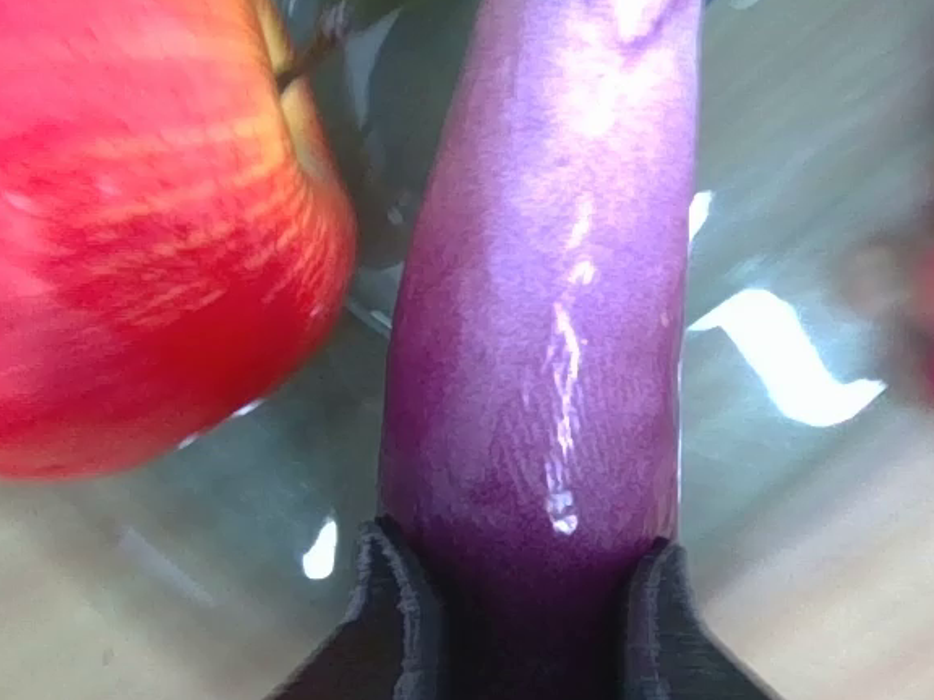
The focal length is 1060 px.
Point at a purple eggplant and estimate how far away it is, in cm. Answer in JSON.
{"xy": [532, 368], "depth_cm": 12.5}
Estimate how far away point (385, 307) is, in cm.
19.1
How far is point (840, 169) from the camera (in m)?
0.196
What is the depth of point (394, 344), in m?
0.138
